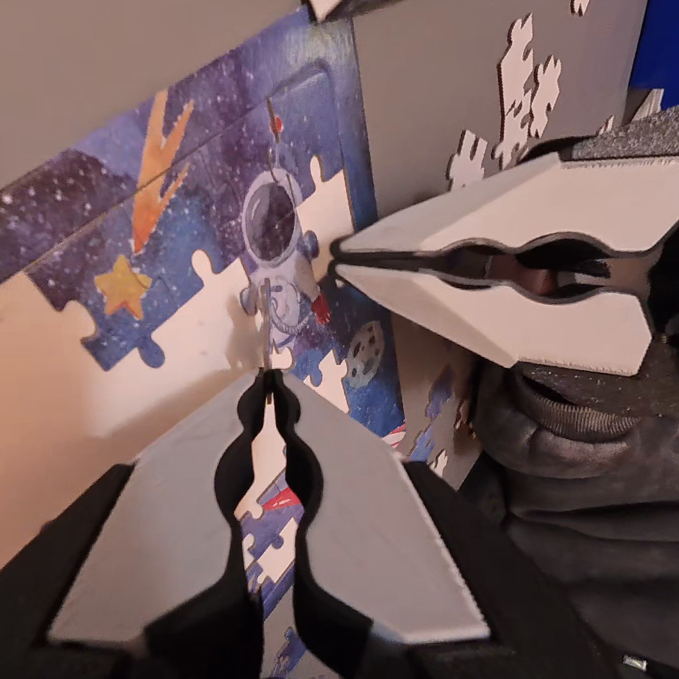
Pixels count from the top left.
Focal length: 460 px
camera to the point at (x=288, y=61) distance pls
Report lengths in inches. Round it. It's roughly 6 in from the lens.
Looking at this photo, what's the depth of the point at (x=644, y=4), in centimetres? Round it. It's about 41 cm away.
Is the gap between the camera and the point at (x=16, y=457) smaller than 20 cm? yep
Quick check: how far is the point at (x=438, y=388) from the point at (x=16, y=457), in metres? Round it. Around 0.26 m.
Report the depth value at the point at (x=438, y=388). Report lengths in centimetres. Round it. It's 32 cm away.
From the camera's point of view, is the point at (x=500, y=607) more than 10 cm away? nope
